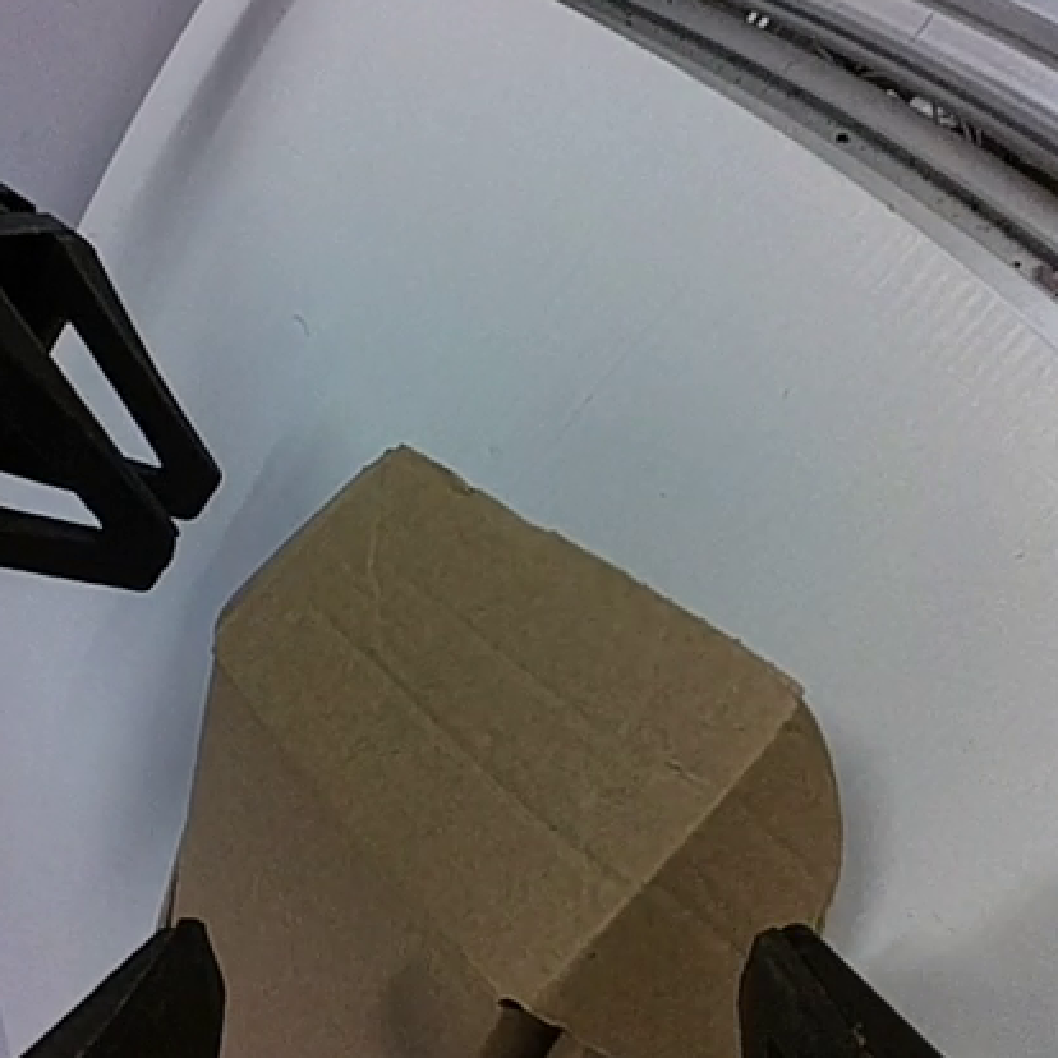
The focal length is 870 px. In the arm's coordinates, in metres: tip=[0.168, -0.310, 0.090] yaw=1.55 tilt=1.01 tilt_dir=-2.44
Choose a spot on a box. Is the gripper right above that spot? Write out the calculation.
Box: at (512, 806)
Spot straight below the gripper: (584, 957)
Offset right in the picture ≈ -0.016 m
Offset up in the picture ≈ 0.020 m
Picture right, in the arm's axes = (cos(yaw), sin(yaw)) = (cos(1.55), sin(1.55)) = (0.021, 1.000)
Picture up, in the arm's axes = (-sin(yaw), cos(yaw)) = (-1.000, 0.021)
Move = offset right · picture right + offset up · picture up = -0.016 · (0.021, 1.000) + 0.020 · (-1.000, 0.021) = (-0.020, -0.016) m
Target = tip + move = (0.168, -0.310) + (-0.020, -0.016) = (0.148, -0.326) m
Length of the move = √((-0.020)² + (-0.016)²) = 0.026 m
Lined up (within 0.02 m)? 0.026 ≥ 0.02, so no
